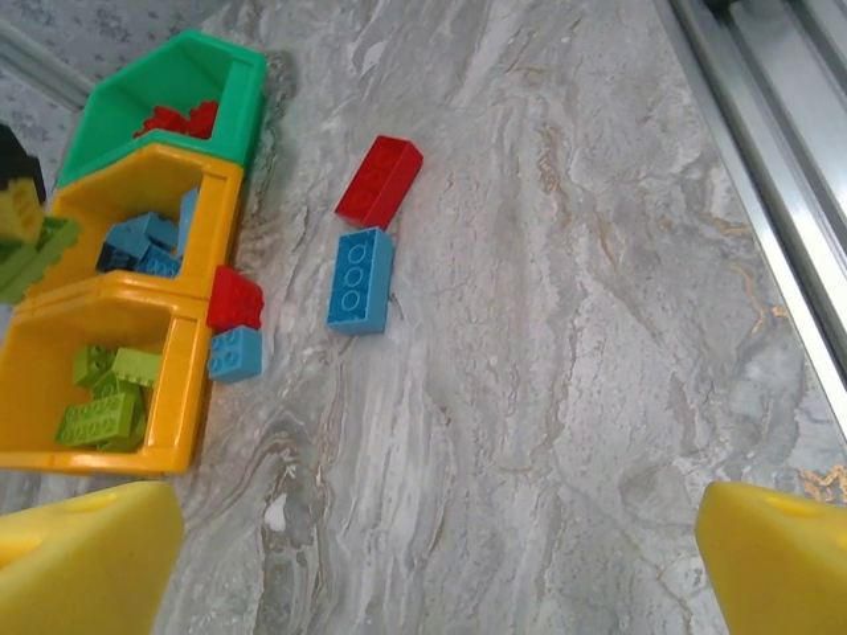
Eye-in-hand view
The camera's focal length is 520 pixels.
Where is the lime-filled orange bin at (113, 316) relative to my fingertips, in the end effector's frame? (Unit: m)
It's 0.238 m to the left, 0.090 m down and 0.271 m forward.
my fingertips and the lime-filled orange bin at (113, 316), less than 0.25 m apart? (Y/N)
N
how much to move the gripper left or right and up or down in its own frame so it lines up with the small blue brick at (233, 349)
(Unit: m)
The in-plane displacement from the gripper axis to the small blue brick at (233, 349) amounts to 0.141 m to the left and 0.103 m down.
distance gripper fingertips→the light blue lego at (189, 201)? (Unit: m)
0.409 m in a straight line.
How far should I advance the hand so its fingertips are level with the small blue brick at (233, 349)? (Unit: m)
Still 0.245 m.
